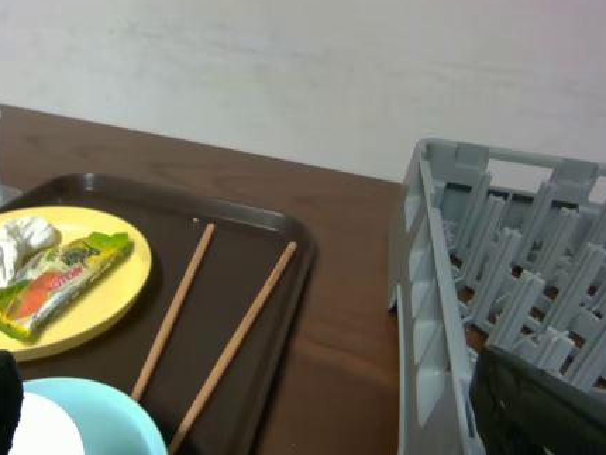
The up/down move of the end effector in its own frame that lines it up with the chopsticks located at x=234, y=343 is 14.1 centimeters down.
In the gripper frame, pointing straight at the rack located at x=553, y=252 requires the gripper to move down.
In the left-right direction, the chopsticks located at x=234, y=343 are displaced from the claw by 0.3 centimeters left.
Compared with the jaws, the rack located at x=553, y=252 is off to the right.
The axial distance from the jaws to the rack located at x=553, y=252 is 27.5 centimeters.
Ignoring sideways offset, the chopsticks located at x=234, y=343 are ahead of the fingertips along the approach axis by 18.7 centimeters.
